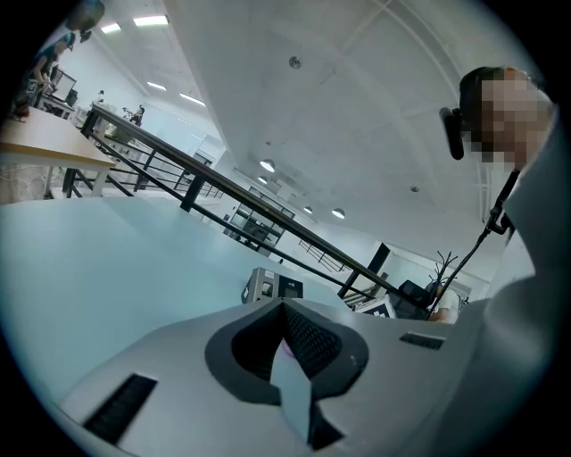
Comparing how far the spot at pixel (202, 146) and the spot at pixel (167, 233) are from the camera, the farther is the spot at pixel (202, 146).
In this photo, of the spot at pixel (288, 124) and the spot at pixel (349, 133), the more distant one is the spot at pixel (288, 124).
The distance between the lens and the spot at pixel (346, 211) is 4.81 meters.
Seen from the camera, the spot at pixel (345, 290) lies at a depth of 1.09 meters.
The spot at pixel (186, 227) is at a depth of 0.48 meters.
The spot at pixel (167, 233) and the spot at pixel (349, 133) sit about 3.32 meters from each other.
